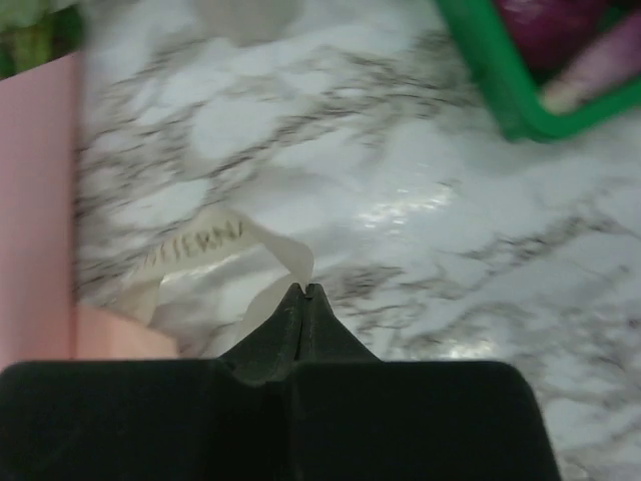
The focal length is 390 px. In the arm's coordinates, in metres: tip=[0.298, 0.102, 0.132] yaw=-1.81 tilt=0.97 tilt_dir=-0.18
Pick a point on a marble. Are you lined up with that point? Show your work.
Marble: pixel (462, 243)
Where the gripper would land if lowered vertically: (328, 287)
Gap right in the image ≈ 0.089 m
Gap up in the image ≈ 0.029 m
Image right, in the arm's axes = (cos(yaw), sin(yaw)) = (cos(-1.81), sin(-1.81)) = (-0.237, -0.972)
Image up, in the arm's axes = (-sin(yaw), cos(yaw)) = (0.972, -0.237)
Move = gap right · image right + gap up · image up = 0.089 · (-0.237, -0.972) + 0.029 · (0.972, -0.237) = (0.007, -0.093) m
New position = tip + move = (0.298, 0.102) + (0.007, -0.093) = (0.305, 0.009) m
Length of the move = √(0.007² + (-0.093)²) = 0.093 m
Lined up (within 0.02 m)? 0.093 ≥ 0.02, so no
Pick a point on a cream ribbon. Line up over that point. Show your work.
Cream ribbon: pixel (218, 232)
Where the gripper would land if lowered vertically: (328, 287)
Gap right in the image ≈ -0.075 m
Gap up in the image ≈ 0.038 m
Image right, in the arm's axes = (cos(yaw), sin(yaw)) = (cos(-1.81), sin(-1.81)) = (-0.237, -0.972)
Image up, in the arm's axes = (-sin(yaw), cos(yaw)) = (0.972, -0.237)
Move = gap right · image right + gap up · image up = -0.075 · (-0.237, -0.972) + 0.038 · (0.972, -0.237) = (0.055, 0.064) m
New position = tip + move = (0.298, 0.102) + (0.055, 0.064) = (0.353, 0.166) m
Length of the move = √(0.055² + 0.064²) = 0.084 m
Lined up already (within 0.02 m)? 0.084 ≥ 0.02, so no
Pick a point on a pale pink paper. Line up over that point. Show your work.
Pale pink paper: pixel (38, 99)
Where the gripper would land if lowered vertically: (328, 287)
Gap right in the image ≈ -0.173 m
Gap up in the image ≈ 0.116 m
Image right, in the arm's axes = (cos(yaw), sin(yaw)) = (cos(-1.81), sin(-1.81)) = (-0.237, -0.972)
Image up, in the arm's axes = (-sin(yaw), cos(yaw)) = (0.972, -0.237)
Move = gap right · image right + gap up · image up = -0.173 · (-0.237, -0.972) + 0.116 · (0.972, -0.237) = (0.154, 0.141) m
New position = tip + move = (0.298, 0.102) + (0.154, 0.141) = (0.452, 0.243) m
Length of the move = √(0.154² + 0.141²) = 0.209 m
Lined up already (within 0.02 m)? 0.209 ≥ 0.02, so no
